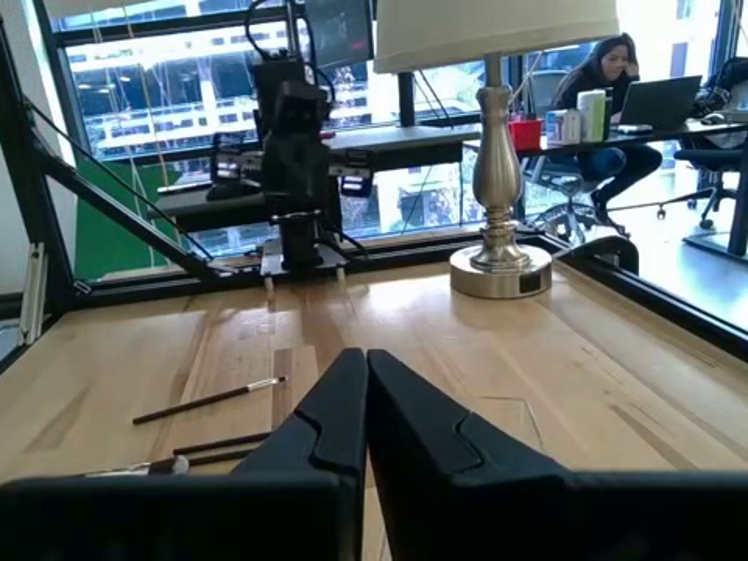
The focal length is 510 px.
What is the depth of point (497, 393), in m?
0.432
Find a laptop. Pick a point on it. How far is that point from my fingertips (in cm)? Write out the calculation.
Where the fingertips would meet: at (373, 368), depth ≈ 10.9 cm
Laptop: at (659, 100), depth ≈ 259.1 cm
Ahead = object depth − fingertip depth = 259.1 − 10.9 = 248.2 cm
Right of the fingertips ≈ 172.2 cm
Down from the fingertips ≈ -95.7 cm
Total distance = √(ahead² + right² + down²) = √(248.2² + 172.2² + (-95.7)²) = 316.9 cm
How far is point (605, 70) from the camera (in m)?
2.975
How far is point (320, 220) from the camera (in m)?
0.754
